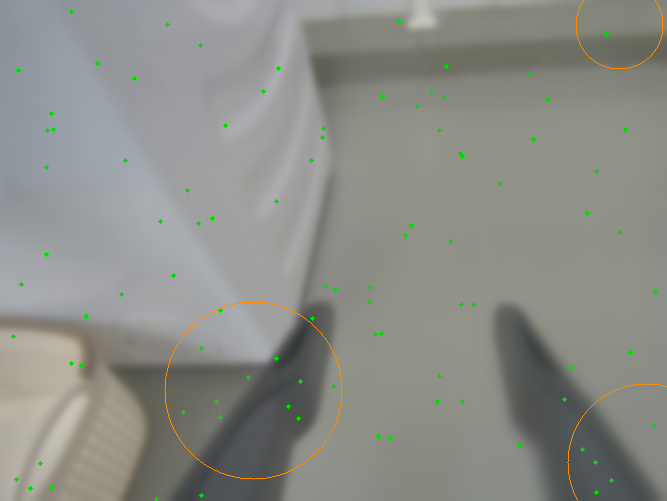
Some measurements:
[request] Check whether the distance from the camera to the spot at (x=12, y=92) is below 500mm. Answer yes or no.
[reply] yes
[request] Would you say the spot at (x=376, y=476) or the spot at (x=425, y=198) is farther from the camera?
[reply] the spot at (x=425, y=198)
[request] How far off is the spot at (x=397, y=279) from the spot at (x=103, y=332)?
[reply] 323mm
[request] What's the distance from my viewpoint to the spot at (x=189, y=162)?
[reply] 298mm
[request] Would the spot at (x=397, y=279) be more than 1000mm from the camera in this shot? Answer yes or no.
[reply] no
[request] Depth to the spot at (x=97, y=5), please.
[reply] 221mm
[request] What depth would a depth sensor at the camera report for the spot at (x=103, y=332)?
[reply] 438mm
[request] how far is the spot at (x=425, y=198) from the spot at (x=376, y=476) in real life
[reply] 383mm
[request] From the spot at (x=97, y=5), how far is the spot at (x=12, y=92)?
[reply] 68mm
